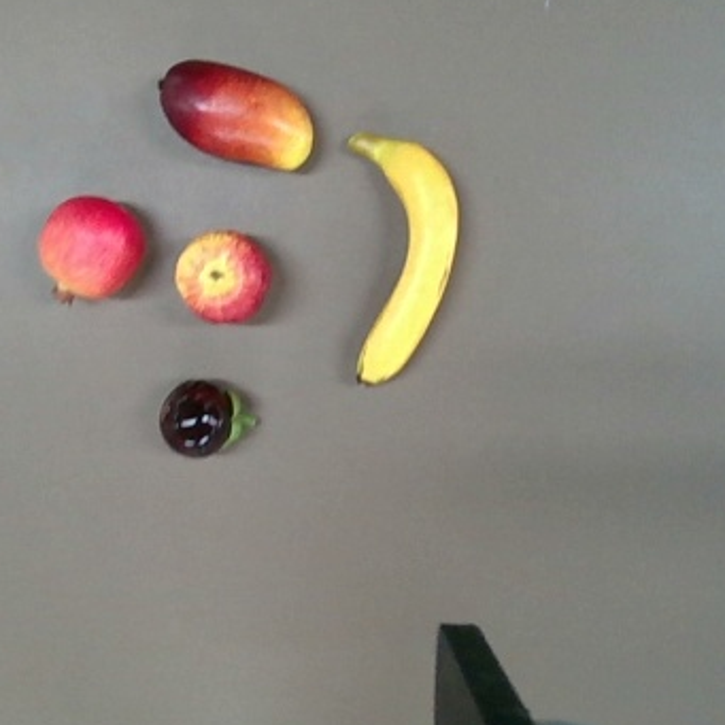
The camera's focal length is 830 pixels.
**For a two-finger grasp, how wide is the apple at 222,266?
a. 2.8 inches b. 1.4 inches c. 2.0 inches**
a. 2.8 inches

